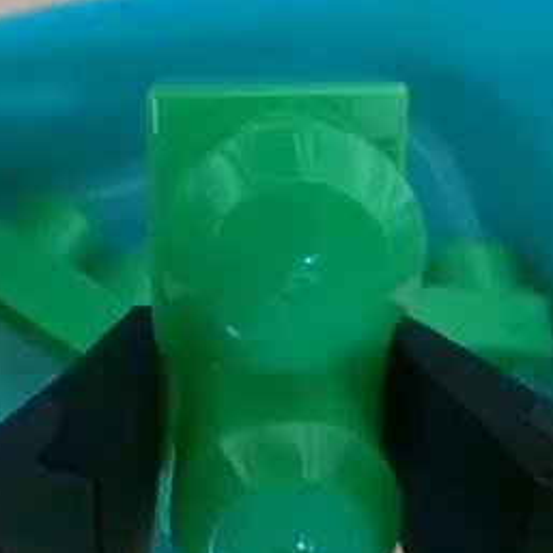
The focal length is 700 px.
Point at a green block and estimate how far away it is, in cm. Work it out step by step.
Position in the image: (20, 257)
Opposite edges: (19, 317), (86, 220)
Apparent size = √((86 - 19)² + (317 - 220)²) = 118 px
Physical size ≈ 3.4 cm
Depth = focal length · physical size / apparent size = 700 · 3.4 / 118 = 20.2 cm
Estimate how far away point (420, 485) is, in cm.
8.1
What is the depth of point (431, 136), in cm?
24.9
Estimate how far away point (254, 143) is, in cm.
8.2
